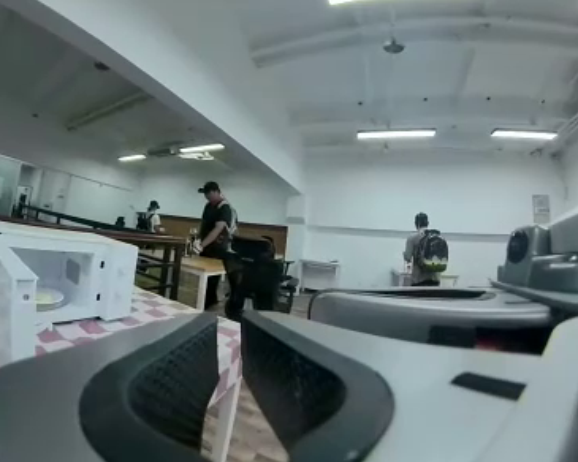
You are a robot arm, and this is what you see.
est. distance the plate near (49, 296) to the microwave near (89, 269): 0.15 m.
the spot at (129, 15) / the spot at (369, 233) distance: 5.08 m.
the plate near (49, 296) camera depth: 0.48 m.
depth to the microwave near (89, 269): 0.55 m.
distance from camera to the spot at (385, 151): 4.80 m.
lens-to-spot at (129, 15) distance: 0.96 m.
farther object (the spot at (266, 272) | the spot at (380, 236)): The spot at (380, 236).
